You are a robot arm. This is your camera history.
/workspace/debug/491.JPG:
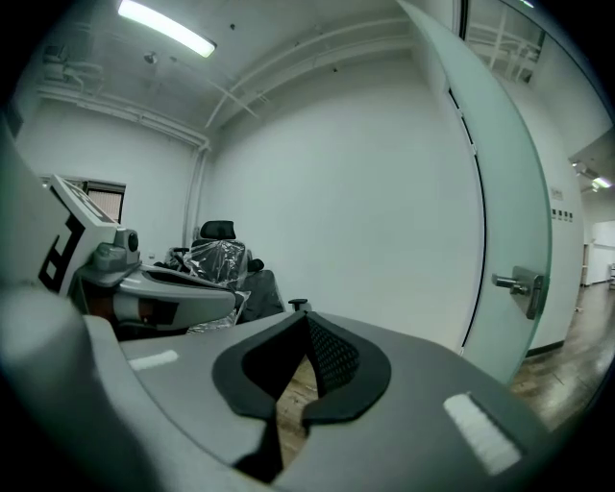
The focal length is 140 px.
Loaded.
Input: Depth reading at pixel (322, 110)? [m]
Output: 1.21 m
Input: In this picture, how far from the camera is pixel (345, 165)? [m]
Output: 1.11 m
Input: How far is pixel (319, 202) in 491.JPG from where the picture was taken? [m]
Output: 1.22 m
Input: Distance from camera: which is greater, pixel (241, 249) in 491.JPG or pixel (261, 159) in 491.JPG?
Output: Pixel (261, 159) in 491.JPG
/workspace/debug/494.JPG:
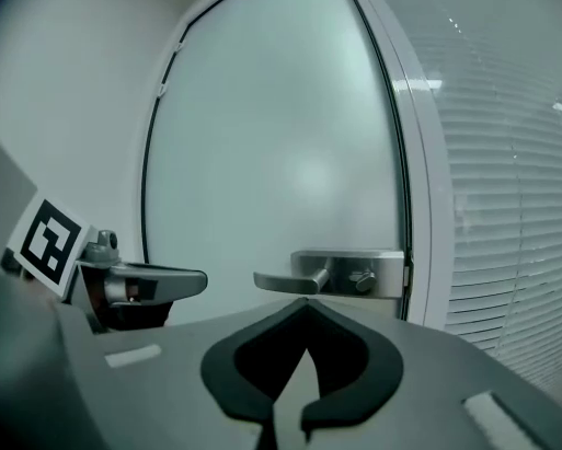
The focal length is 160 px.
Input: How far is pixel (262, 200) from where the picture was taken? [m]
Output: 0.30 m
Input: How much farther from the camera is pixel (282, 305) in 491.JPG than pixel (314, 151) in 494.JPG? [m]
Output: 1.12 m
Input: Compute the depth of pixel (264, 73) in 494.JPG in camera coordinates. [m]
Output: 0.29 m
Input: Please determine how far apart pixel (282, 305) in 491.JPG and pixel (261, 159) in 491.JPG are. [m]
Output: 1.67 m
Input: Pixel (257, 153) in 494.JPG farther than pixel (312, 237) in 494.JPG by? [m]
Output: 0.05 m
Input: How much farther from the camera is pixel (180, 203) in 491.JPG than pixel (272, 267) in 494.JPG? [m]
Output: 1.48 m
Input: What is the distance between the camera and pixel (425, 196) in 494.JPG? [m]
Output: 0.14 m
